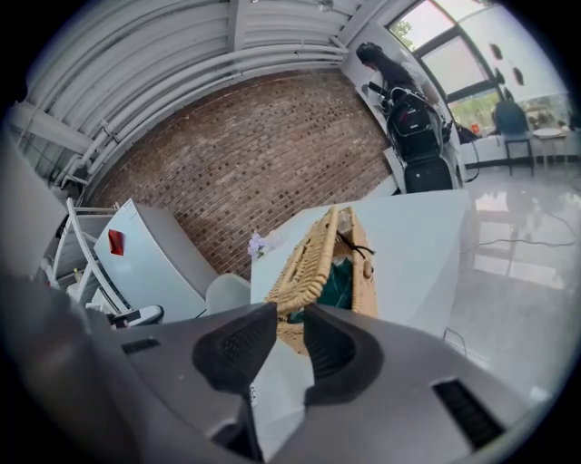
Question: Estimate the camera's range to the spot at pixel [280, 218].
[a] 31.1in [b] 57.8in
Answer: [b]

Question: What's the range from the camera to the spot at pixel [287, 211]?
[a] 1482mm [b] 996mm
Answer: [a]

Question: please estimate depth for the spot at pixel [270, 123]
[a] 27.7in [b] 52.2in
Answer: [b]

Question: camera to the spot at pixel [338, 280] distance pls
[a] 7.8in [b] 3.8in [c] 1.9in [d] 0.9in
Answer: [a]

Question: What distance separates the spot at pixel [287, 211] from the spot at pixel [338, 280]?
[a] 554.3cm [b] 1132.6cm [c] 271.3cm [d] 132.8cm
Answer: [d]

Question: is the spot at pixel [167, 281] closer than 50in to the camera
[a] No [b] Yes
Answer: [b]

